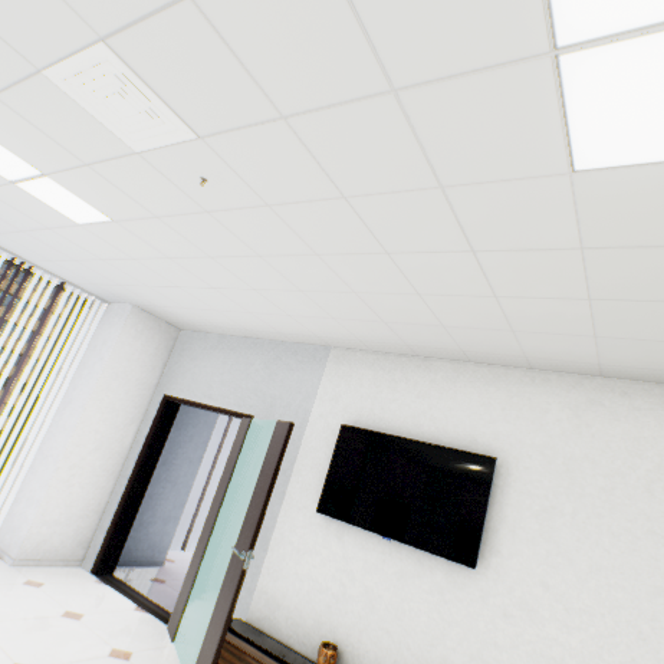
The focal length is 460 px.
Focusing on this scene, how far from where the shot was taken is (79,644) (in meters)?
3.64

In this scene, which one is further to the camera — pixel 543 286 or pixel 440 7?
pixel 543 286

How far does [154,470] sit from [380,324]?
374cm

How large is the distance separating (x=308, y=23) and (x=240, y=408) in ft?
13.9

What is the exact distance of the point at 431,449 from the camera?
12.3ft

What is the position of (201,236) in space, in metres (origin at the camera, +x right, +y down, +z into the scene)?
(-0.88, -0.65, 3.19)

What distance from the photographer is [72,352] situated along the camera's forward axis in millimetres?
5961

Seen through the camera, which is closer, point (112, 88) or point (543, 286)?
point (112, 88)

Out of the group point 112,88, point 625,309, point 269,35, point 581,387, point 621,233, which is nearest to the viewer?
point 269,35

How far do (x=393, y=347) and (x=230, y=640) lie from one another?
273 cm

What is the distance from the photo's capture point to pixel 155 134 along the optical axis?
2227mm

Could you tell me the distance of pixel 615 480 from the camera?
3067 mm

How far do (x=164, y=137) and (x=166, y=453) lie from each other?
4954 mm

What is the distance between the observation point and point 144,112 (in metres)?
2.10

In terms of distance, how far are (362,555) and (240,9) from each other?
3707 mm

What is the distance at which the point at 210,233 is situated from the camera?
3099 mm

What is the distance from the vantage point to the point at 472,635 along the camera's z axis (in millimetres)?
3136

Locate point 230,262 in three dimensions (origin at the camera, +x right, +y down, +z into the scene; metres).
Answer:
(-0.75, -0.52, 3.47)

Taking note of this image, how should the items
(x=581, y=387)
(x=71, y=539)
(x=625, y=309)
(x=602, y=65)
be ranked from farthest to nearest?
1. (x=71, y=539)
2. (x=581, y=387)
3. (x=625, y=309)
4. (x=602, y=65)

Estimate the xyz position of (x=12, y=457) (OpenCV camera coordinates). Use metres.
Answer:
(-3.80, 1.50, 5.62)

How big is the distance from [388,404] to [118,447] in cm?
353

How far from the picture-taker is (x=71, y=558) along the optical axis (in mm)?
5316

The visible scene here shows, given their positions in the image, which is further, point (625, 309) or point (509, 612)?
point (509, 612)
